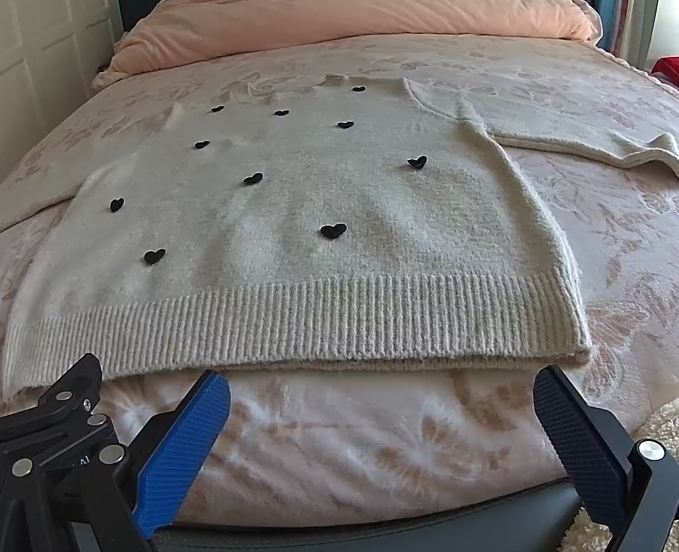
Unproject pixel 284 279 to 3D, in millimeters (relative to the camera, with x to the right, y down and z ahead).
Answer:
(-37, 3, 254)

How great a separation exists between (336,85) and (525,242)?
1.443 ft

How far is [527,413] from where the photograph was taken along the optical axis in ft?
0.617

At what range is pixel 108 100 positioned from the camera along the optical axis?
74.8 cm

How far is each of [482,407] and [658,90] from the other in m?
1.103

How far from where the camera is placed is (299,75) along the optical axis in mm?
657

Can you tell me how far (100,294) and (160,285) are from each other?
6.0 cm

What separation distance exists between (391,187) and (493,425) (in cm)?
21.9

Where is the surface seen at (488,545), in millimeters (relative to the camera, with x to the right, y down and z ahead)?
(77, 152, 157)

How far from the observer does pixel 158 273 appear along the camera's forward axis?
0.890 feet

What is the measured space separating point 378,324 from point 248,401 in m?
0.090

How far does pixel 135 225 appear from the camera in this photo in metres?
0.324

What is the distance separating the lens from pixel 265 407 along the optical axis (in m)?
0.205

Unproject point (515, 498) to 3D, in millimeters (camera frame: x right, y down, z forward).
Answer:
(99, 133, 175)

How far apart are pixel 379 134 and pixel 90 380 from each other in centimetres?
37.9

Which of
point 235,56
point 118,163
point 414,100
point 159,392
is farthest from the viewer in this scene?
point 235,56

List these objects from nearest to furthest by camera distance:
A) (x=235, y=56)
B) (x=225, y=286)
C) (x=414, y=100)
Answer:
(x=225, y=286) → (x=414, y=100) → (x=235, y=56)

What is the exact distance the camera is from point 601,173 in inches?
13.95

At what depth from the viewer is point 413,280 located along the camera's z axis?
9.59 inches

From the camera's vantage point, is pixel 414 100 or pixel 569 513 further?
pixel 414 100

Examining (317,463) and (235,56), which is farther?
(235,56)

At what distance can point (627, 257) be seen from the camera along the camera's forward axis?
25.4 centimetres

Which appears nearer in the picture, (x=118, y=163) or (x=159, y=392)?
(x=159, y=392)
